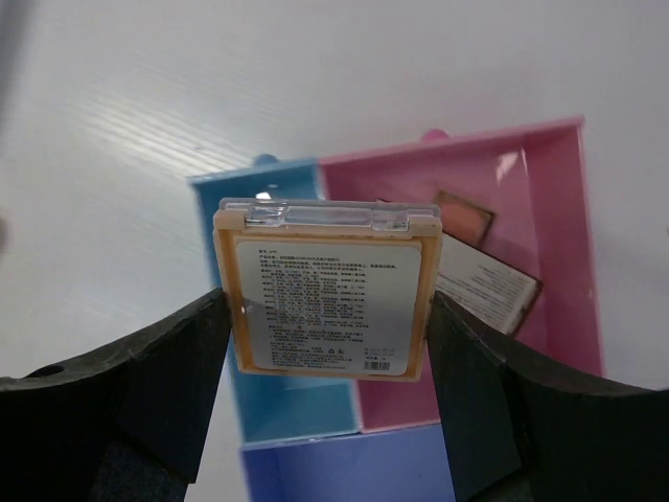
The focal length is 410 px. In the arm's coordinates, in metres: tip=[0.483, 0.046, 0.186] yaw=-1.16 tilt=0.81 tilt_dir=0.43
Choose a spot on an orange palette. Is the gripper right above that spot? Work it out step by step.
Orange palette: pixel (329, 294)
Spot straight below the gripper: (327, 300)
Gap right in the image: about 0.002 m
Gap up in the image: about 0.005 m
Image right, in the arm's axes = (cos(yaw), sin(yaw)) = (cos(-1.16), sin(-1.16)) = (0.399, -0.917)
Image up, in the arm's axes = (-sin(yaw), cos(yaw)) = (0.917, 0.399)
Move = gap right * image right + gap up * image up = 0.002 * (0.399, -0.917) + 0.005 * (0.917, 0.399) = (0.005, 0.000) m
Goal = tip + move = (0.483, 0.046) + (0.005, 0.000) = (0.488, 0.046) m
Distance to move = sqrt(0.005^2 + 0.000^2) = 0.005 m
Lined up (within 0.02 m)? 0.005 < 0.02, so yes
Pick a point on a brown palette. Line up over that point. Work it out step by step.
Brown palette: pixel (490, 280)
Spot straight below the gripper: (327, 300)
Gap right in the image: about 0.102 m
Gap up in the image: about -0.009 m, after correcting for the viewing angle (in raw pixels, the point is above the landing spot)
Image right, in the arm's axes = (cos(yaw), sin(yaw)) = (cos(-1.16), sin(-1.16)) = (0.399, -0.917)
Image up, in the arm's axes = (-sin(yaw), cos(yaw)) = (0.917, 0.399)
Move = gap right * image right + gap up * image up = 0.102 * (0.399, -0.917) + (-0.009) * (0.917, 0.399) = (0.032, -0.097) m
Goal = tip + move = (0.483, 0.046) + (0.032, -0.097) = (0.515, -0.051) m
Distance to move = sqrt(0.032^2 + (-0.097)^2) = 0.102 m
Lined up already (within 0.02 m)? 0.102 >= 0.02, so no
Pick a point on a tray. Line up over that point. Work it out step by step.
Tray: pixel (586, 263)
Spot straight below the gripper: (327, 300)
Gap right in the image: about 0.146 m
Gap up in the image: about 0.006 m
Image right, in the arm's axes = (cos(yaw), sin(yaw)) = (cos(-1.16), sin(-1.16)) = (0.399, -0.917)
Image up, in the arm's axes = (-sin(yaw), cos(yaw)) = (0.917, 0.399)
Move = gap right * image right + gap up * image up = 0.146 * (0.399, -0.917) + 0.006 * (0.917, 0.399) = (0.064, -0.131) m
Goal = tip + move = (0.483, 0.046) + (0.064, -0.131) = (0.547, -0.085) m
Distance to move = sqrt(0.064^2 + (-0.131)^2) = 0.146 m
Lined up already (within 0.02 m)? 0.146 >= 0.02, so no
